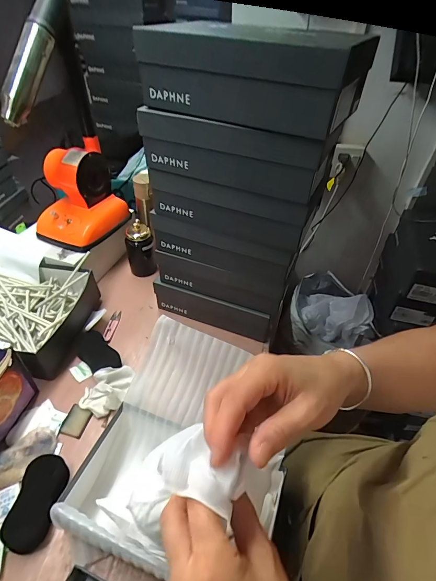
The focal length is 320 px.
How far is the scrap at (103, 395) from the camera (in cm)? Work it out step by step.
Endpoints: (125, 365), (96, 418)
Actual size ≈ 12.4 cm
Size in pixels = √((125 − 96)² + (418 − 365)²) = 60 px
Depth = focal length × actual size ÷ size in pixels = 320 × 12.4 ÷ 60 = 66.1 cm
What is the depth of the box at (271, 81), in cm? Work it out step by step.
Endpoints: (133, 44), (373, 64)
Actual size ≈ 36.4 cm
Size in pixels = √((373 − 133)² + (64 − 44)²) = 241 px
Depth = focal length × actual size ÷ size in pixels = 320 × 36.4 ÷ 241 = 48.3 cm
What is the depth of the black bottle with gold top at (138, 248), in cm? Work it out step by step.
Endpoints: (135, 218), (145, 277)
Actual size ≈ 16.7 cm
Size in pixels = √((145 − 135)² + (277 − 218)²) = 60 px
Depth = focal length × actual size ÷ size in pixels = 320 × 16.7 ÷ 60 = 89.1 cm
